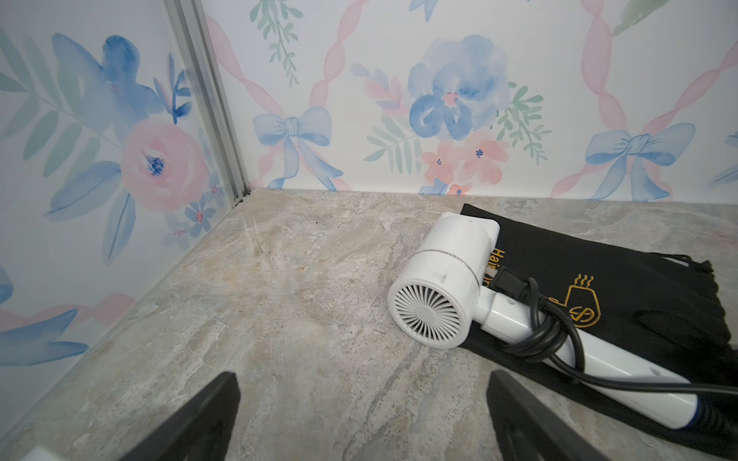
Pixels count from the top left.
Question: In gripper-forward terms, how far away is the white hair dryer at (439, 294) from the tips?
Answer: 9 centimetres

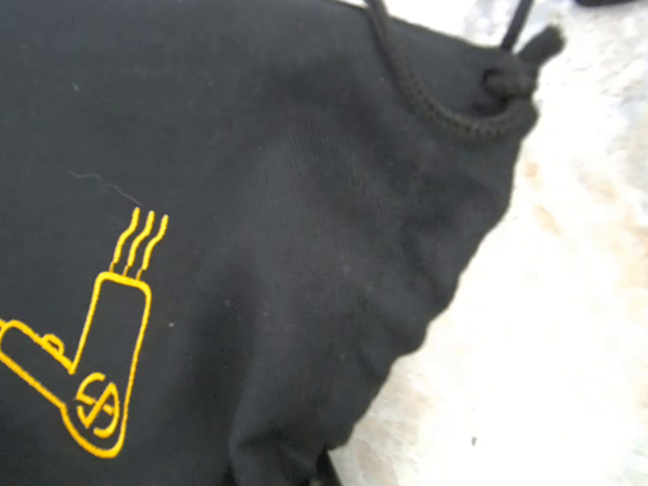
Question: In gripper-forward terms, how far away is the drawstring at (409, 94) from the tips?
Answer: 3 centimetres

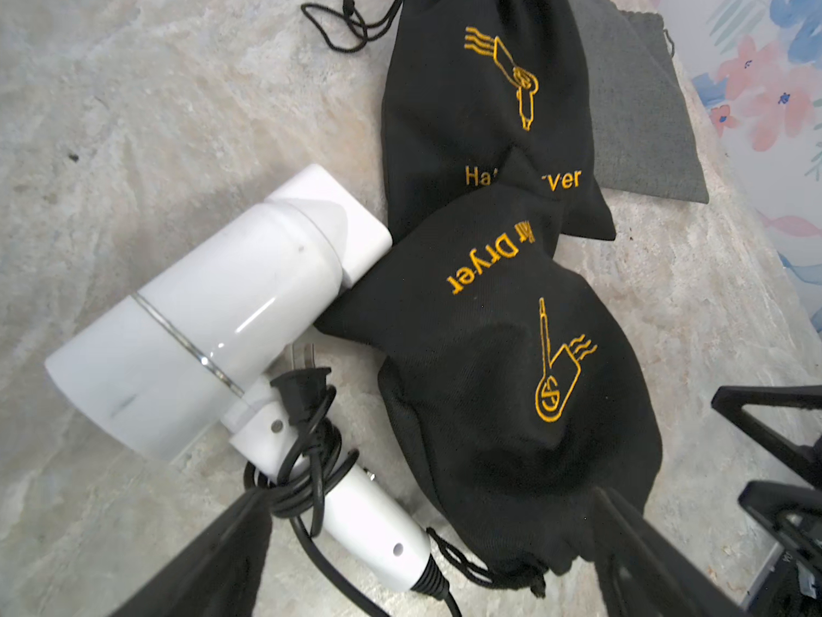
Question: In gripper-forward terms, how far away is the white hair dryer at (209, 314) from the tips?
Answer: 8 centimetres

